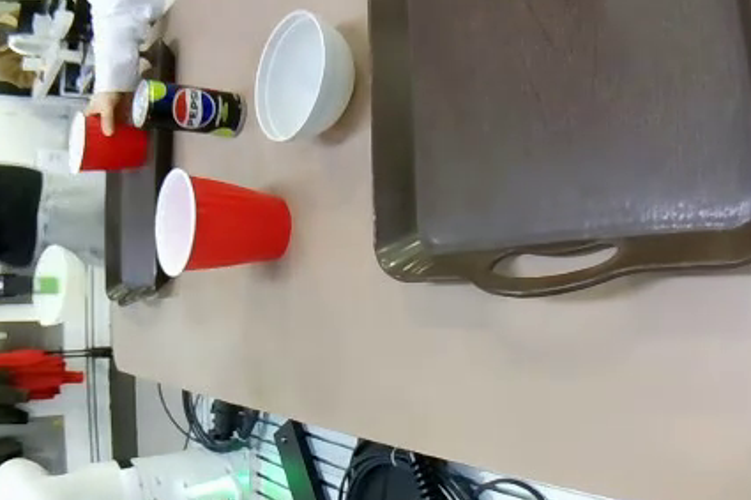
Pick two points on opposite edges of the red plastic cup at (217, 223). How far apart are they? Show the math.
Physical span ≈ 13.1 cm
Edges: (156, 223), (290, 223)
Span in pixels = 290 − 156 = 134 px
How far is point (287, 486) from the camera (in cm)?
91.8
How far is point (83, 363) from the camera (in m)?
4.005
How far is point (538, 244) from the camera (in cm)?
36.1
